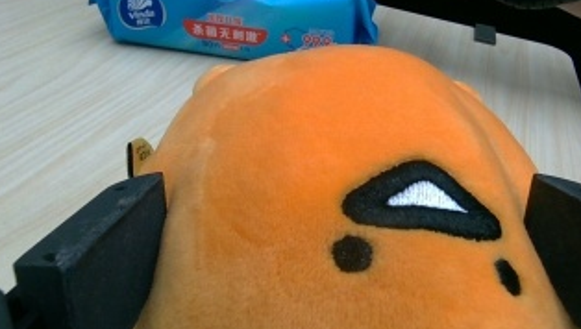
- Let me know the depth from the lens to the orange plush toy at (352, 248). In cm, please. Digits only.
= 7.2
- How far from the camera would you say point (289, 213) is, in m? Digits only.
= 0.076
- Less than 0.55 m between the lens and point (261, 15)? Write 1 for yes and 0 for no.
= 1
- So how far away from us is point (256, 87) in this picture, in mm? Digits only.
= 97
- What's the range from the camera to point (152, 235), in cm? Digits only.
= 8.2
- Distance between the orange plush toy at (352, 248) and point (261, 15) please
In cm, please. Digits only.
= 24.4
